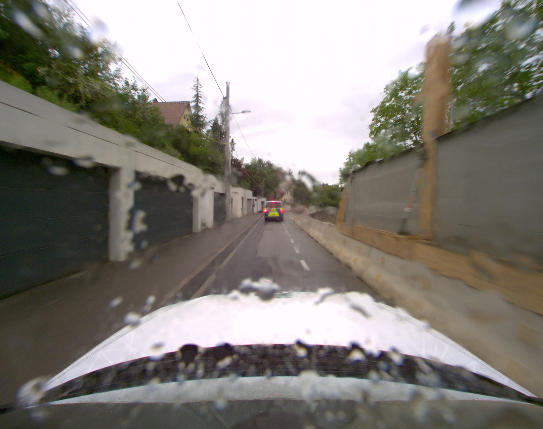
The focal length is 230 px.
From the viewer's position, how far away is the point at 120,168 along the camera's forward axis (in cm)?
549

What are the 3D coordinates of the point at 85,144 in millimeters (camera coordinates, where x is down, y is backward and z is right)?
(-1344, -4343, -3593)

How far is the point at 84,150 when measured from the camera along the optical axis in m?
4.34

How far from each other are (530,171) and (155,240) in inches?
338

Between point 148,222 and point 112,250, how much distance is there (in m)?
1.84

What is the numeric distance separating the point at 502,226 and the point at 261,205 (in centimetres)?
3909

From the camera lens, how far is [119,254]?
18.4 feet

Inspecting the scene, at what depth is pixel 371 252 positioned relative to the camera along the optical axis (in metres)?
4.79

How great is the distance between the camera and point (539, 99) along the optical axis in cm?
210

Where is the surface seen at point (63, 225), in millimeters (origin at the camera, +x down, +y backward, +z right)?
(198, -4300, -3917)

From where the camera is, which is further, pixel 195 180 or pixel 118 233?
pixel 195 180

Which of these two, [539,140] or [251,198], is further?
[251,198]

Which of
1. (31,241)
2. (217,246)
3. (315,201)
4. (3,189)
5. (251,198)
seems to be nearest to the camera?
(3,189)

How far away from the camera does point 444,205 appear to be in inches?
130

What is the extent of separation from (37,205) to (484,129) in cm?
658

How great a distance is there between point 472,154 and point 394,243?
165 centimetres

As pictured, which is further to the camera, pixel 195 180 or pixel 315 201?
pixel 315 201

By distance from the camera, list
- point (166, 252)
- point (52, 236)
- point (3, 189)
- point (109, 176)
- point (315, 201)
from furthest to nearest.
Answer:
point (315, 201), point (166, 252), point (109, 176), point (52, 236), point (3, 189)

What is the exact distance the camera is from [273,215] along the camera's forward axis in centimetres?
2092

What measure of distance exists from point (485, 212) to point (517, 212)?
1.09 feet

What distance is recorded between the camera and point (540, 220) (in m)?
2.14

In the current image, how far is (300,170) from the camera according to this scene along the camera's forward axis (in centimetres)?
7490

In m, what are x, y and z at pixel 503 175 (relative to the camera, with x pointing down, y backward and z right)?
(-0.42, -2.46, 2.49)
